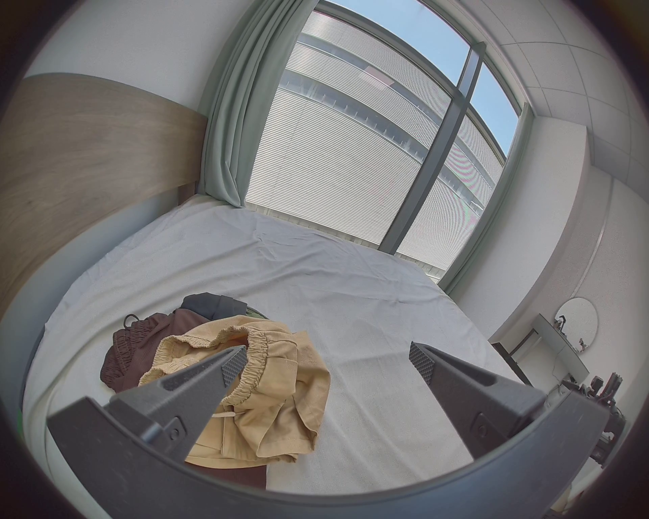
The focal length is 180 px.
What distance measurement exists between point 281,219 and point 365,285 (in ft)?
2.354

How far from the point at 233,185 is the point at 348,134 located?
0.845m

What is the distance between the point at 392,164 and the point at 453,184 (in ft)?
2.223

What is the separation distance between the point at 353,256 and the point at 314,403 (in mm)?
915

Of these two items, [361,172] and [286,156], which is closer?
[286,156]

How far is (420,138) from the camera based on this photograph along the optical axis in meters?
1.178

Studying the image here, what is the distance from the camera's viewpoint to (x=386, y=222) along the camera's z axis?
154.0 cm

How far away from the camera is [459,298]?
68.13 inches

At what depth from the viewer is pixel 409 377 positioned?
43.2 centimetres

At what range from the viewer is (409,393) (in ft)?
1.262

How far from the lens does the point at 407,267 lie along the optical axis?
1.436 m

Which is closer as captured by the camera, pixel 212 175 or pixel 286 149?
pixel 212 175

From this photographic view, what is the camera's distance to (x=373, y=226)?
1526 mm

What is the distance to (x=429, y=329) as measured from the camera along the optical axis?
69.9cm

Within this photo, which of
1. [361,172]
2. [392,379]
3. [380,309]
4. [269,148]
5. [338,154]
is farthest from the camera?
[361,172]

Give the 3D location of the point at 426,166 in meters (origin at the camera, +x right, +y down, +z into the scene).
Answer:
(0.888, -0.818, 1.271)

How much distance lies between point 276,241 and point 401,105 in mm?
1390

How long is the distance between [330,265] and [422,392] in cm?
65.1

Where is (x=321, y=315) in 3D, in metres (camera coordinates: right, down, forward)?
(-0.007, 0.173, 0.533)

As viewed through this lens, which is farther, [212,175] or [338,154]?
[338,154]

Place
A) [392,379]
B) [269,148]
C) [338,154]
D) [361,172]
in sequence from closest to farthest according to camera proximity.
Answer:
1. [392,379]
2. [269,148]
3. [338,154]
4. [361,172]

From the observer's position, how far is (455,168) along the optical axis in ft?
4.160

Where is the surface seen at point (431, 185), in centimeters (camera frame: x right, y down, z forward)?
(92.1, -63.8, 128.1)
